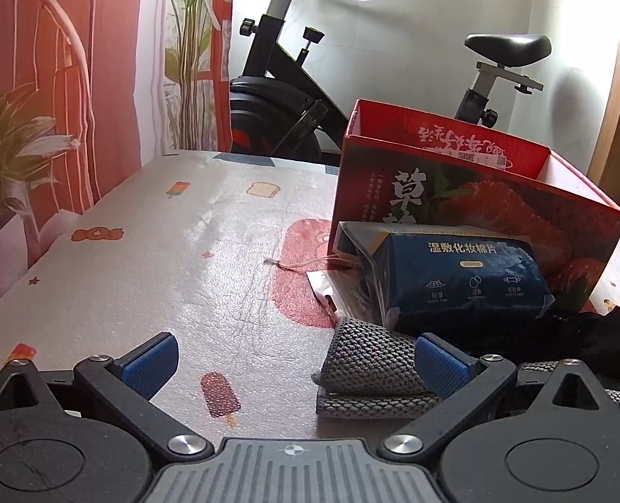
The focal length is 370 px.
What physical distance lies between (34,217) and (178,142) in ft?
1.243

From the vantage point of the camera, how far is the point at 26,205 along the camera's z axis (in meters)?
0.284

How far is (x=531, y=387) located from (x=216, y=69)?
816mm

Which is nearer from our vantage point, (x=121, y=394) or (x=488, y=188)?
(x=121, y=394)

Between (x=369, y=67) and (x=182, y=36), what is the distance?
0.750 metres

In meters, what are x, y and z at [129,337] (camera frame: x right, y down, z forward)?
(-0.138, 0.067, 0.253)

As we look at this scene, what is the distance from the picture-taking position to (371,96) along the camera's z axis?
3.793 ft

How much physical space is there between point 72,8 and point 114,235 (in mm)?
262

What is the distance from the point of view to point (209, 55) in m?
0.663

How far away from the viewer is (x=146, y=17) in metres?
0.413

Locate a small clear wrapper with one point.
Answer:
(326,292)

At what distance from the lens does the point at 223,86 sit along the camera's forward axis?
0.775 meters

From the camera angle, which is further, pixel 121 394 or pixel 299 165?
pixel 299 165

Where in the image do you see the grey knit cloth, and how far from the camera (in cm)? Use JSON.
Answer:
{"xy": [366, 361], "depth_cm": 21.7}

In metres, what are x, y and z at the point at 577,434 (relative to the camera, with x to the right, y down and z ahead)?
(0.053, 0.036, 0.051)

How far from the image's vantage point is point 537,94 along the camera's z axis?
3.014 ft

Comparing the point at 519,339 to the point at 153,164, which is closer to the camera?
the point at 519,339

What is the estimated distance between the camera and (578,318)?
9.89 inches

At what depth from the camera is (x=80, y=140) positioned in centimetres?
35.5
